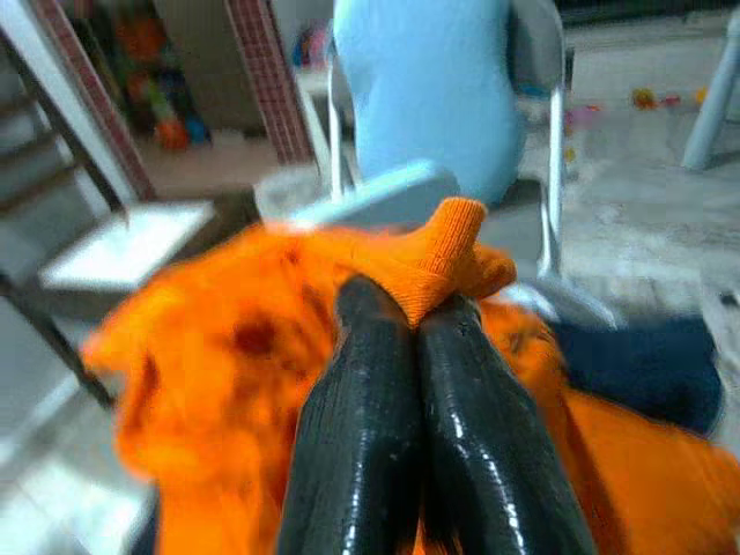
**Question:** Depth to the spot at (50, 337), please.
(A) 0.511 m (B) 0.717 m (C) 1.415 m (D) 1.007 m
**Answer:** (D) 1.007 m

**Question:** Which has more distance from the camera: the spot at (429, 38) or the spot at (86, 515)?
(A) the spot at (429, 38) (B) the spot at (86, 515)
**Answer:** (B) the spot at (86, 515)

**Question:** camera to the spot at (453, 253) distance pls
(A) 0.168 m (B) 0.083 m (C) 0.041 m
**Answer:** (B) 0.083 m

